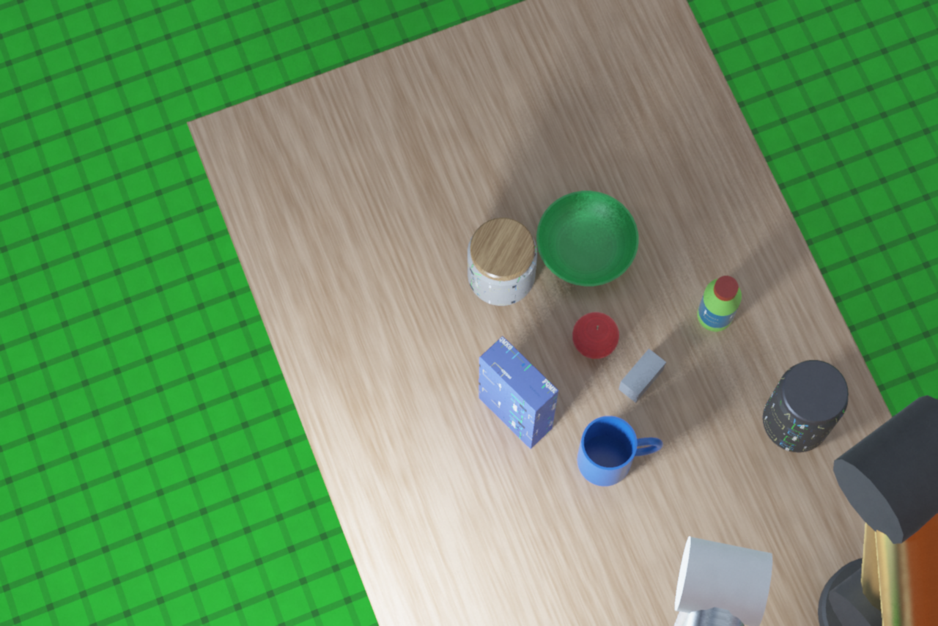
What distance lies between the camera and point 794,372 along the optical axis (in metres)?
2.156

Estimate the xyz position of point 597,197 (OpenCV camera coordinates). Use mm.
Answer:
(171, -154, 2351)

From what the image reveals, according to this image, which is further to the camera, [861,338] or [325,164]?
[861,338]

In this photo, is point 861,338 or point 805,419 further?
point 861,338

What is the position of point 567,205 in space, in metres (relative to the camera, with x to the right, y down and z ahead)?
(0.132, -0.143, 2.355)

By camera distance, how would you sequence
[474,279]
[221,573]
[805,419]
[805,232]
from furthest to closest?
[805,232] → [221,573] → [474,279] → [805,419]

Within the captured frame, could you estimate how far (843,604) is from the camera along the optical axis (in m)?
2.067

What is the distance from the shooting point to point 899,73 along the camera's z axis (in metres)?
3.257

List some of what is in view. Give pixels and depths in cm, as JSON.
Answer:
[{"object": "jar", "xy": [501, 262], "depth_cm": 224.0}, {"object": "bottle", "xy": [719, 303], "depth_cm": 223.8}]

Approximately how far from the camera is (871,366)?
3078 mm

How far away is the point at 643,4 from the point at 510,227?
43.6 centimetres

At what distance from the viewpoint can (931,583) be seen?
178.7 centimetres

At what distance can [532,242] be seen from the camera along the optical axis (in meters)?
2.249

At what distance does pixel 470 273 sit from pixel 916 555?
73.8 cm

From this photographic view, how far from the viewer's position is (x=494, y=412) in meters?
2.280

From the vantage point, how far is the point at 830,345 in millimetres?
2314

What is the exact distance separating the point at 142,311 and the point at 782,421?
1.346 metres

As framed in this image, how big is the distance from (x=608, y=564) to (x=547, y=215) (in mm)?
467
